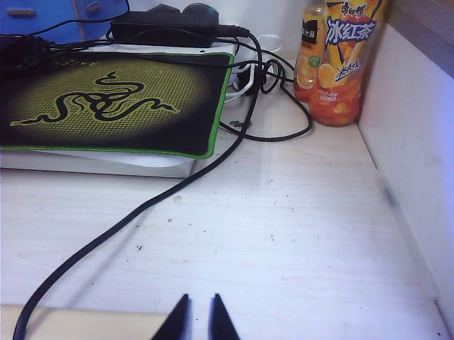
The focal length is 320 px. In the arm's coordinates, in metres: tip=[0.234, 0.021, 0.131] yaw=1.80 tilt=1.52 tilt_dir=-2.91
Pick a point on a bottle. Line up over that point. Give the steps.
Bottle: at (313, 37)
Where the gripper would land: below the picture
Error right in the picture ~ 0.109 m
Error up in the picture ~ 0.391 m
Picture right, in the arm's axes = (cos(yaw), sin(yaw)) = (cos(1.80), sin(1.80)) = (-0.227, 0.974)
Picture up, in the arm's axes = (-sin(yaw), cos(yaw)) = (-0.974, -0.227)
Move = error right * picture right + error up * picture up = 0.109 * (-0.227, 0.974) + 0.391 * (-0.974, -0.227) = (-0.406, 0.017) m
New position = tip + move = (0.234, 0.021) + (-0.406, 0.017) = (-0.172, 0.038) m
Distance to move = sqrt((-0.406)**2 + 0.017**2) = 0.406 m
Lined up to begin with (within 0.02 m)? 0.406 >= 0.02, so no
